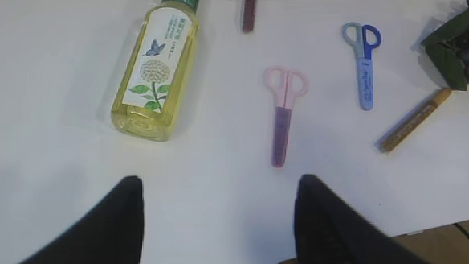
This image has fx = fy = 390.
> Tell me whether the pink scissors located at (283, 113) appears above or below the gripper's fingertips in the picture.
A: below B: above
B
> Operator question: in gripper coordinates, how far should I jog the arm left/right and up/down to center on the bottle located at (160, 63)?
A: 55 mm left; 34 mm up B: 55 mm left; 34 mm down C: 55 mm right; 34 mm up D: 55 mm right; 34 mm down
B
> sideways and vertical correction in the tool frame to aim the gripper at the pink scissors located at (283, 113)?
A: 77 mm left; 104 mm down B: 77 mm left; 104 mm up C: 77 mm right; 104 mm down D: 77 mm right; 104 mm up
C
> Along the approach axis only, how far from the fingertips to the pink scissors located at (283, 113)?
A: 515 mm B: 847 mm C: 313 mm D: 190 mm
C
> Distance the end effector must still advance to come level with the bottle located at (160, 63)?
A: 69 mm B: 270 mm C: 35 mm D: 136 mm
B
